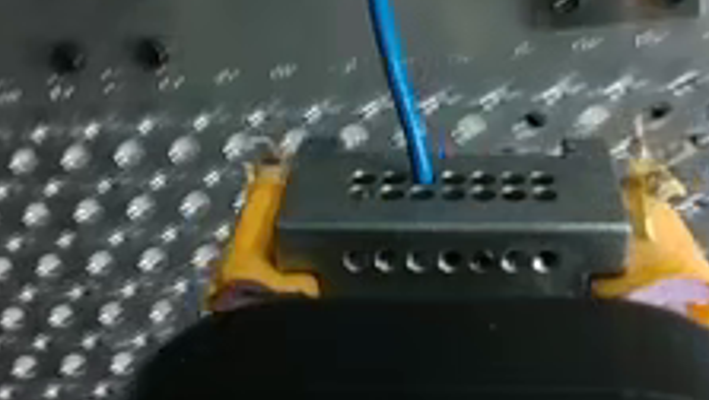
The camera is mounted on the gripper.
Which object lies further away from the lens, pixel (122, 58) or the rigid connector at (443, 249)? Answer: Pixel (122, 58).
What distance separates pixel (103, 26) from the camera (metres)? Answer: 0.330 metres.
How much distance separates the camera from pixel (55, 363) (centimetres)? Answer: 37.8 centimetres.
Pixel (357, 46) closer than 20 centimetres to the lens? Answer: No.
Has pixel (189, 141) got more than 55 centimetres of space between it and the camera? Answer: No.
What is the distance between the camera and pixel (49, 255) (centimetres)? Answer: 36.4 centimetres.
